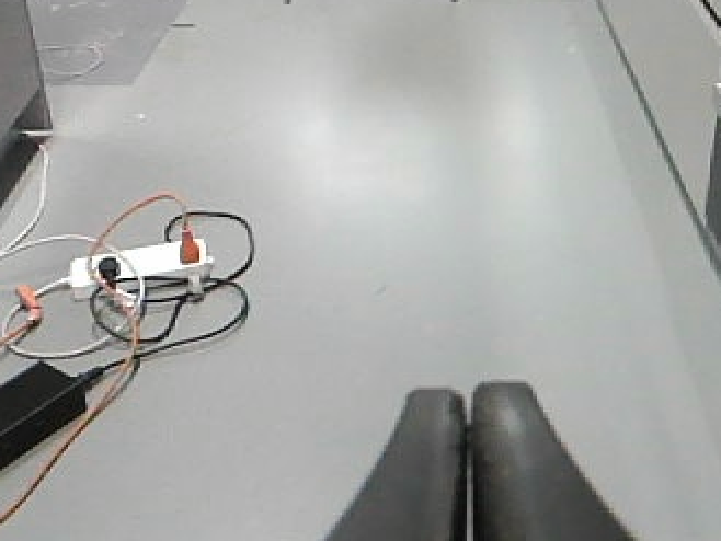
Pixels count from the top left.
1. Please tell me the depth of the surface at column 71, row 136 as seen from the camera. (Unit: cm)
228.0
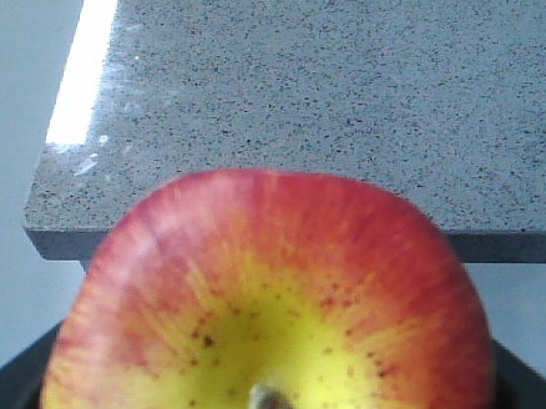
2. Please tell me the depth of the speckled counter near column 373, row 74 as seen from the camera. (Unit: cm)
47.4
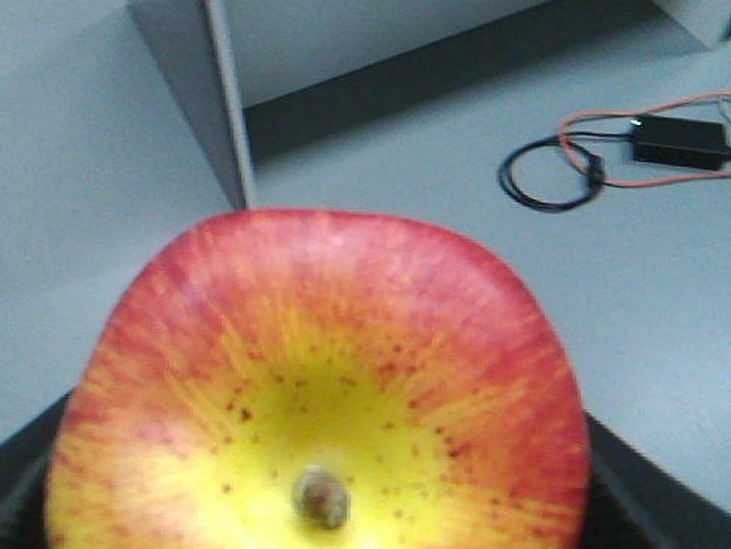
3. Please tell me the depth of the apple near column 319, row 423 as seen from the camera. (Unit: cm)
8.6
